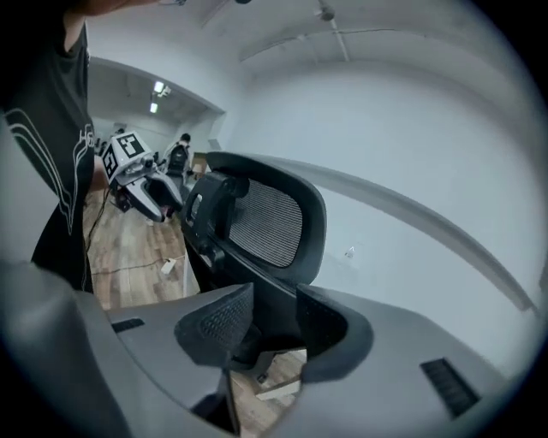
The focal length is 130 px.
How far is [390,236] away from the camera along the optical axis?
763mm

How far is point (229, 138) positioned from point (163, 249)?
1879mm

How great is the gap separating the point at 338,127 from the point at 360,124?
18.9 centimetres

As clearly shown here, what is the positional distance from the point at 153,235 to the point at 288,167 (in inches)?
78.36

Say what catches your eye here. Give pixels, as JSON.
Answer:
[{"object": "chair", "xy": [270, 218]}, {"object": "person", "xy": [181, 156]}]

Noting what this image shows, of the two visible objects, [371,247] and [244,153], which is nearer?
[371,247]

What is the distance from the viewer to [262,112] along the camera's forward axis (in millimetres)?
1431

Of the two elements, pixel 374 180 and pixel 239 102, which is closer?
pixel 374 180

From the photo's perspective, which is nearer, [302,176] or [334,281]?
[334,281]

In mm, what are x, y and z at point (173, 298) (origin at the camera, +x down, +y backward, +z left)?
(687, -841, 862)

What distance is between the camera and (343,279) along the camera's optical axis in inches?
37.37

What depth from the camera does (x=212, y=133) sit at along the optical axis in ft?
6.107

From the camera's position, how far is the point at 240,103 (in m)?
1.720

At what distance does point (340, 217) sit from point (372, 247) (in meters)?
0.351

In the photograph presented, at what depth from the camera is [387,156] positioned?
0.735 meters

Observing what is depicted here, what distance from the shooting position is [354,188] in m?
0.952

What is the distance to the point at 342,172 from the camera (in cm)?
94.0

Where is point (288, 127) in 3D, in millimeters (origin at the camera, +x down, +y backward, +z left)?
(-976, -1223, -155)
